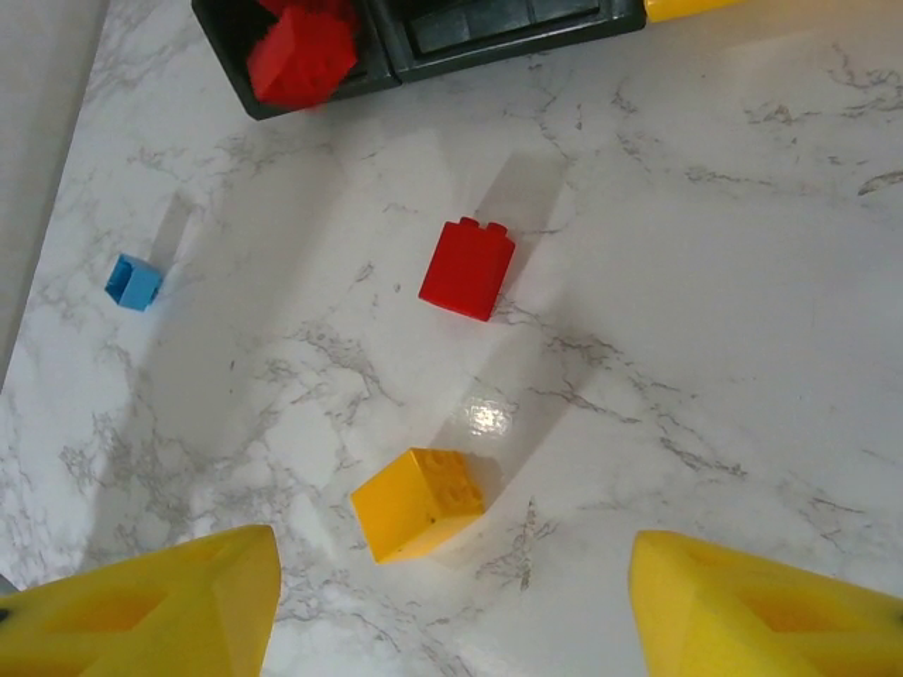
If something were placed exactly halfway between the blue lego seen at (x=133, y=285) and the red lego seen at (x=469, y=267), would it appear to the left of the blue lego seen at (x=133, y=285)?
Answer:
no
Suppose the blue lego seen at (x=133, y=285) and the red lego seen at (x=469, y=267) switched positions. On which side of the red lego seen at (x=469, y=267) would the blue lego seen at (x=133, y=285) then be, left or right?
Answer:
right
